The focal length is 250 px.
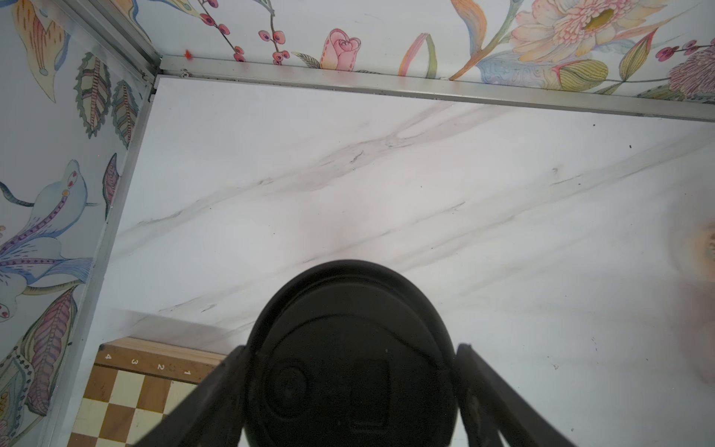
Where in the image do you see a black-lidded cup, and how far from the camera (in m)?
(347, 367), 0.088 m

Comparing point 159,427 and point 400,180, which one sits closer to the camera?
point 159,427

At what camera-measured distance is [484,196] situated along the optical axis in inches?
11.42

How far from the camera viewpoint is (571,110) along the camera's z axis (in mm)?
322

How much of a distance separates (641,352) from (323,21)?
0.475 metres

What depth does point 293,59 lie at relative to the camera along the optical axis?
34.3 cm

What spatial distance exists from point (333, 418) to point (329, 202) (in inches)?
8.67

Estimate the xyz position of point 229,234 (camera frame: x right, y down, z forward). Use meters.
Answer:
(-0.140, 0.018, 0.282)

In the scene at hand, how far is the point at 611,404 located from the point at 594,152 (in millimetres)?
254

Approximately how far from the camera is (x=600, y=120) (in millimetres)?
308

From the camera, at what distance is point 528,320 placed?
0.860 feet

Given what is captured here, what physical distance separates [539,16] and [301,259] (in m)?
0.349

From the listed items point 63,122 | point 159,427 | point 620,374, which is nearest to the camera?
point 159,427

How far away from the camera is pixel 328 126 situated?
31.0 centimetres

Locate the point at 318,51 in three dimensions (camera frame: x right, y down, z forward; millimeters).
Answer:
(-46, -203, 326)

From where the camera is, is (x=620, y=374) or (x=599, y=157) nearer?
(x=620, y=374)

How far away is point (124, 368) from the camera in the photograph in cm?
22.9

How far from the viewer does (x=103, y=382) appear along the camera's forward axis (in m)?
0.226
